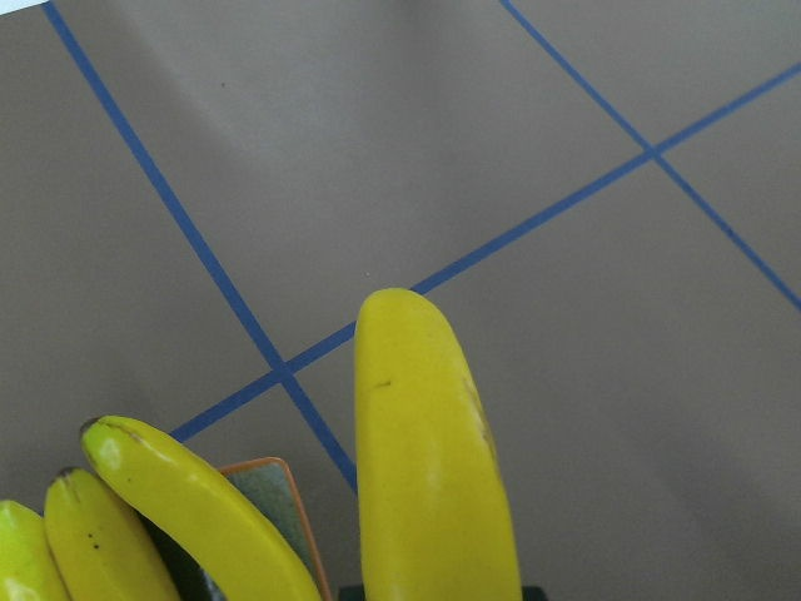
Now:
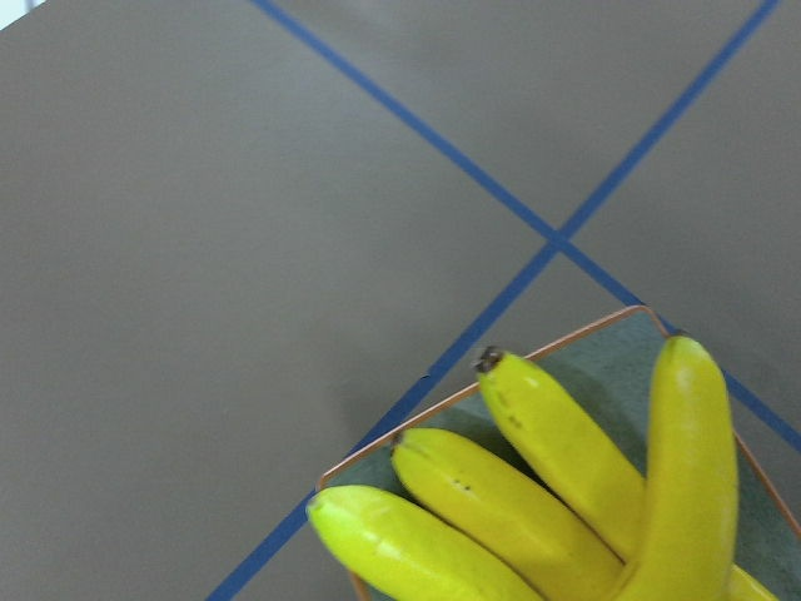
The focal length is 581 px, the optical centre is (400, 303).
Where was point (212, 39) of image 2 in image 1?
out of view
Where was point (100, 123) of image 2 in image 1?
out of view
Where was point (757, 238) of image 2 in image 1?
hidden
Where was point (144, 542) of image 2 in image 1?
out of view
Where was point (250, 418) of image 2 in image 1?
out of view
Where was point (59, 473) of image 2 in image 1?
out of view
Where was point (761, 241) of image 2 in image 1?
hidden
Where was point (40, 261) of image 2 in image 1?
out of view
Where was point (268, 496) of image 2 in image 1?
out of view
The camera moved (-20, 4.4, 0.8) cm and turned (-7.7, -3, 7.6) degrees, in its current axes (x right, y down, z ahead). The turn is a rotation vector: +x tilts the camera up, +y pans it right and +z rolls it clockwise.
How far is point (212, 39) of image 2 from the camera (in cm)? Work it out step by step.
Match in image 1: out of view, so can't triangulate
Depth ≈ 43.6 cm
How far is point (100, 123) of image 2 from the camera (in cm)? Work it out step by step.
Match in image 1: out of view, so can't triangulate
Depth ≈ 40.9 cm
